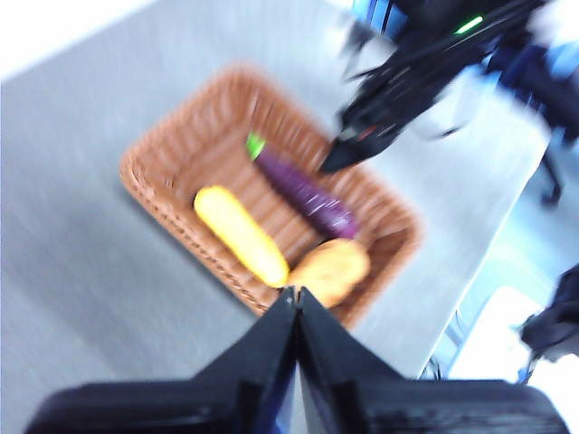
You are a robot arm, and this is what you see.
Is point [208, 361] more than 40 centimeters from where the picture was taken?
=> Yes
Is point [166, 259] more than 100 centimeters from where the picture was taken?
=> No
Is point [216, 151] more than 30 centimeters from where the picture was taken?
=> Yes
